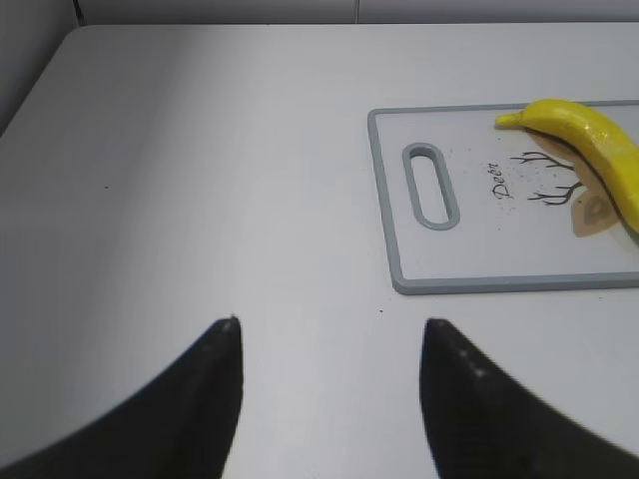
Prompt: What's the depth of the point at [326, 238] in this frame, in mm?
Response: approx. 428 millimeters

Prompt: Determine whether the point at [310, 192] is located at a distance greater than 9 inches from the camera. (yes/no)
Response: yes

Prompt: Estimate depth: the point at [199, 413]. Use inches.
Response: approx. 3.4 inches

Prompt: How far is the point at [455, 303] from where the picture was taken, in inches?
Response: approx. 15.2 inches

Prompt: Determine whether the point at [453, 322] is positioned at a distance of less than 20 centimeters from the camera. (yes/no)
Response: no

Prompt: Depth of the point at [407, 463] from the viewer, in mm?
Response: approx. 313 millimeters

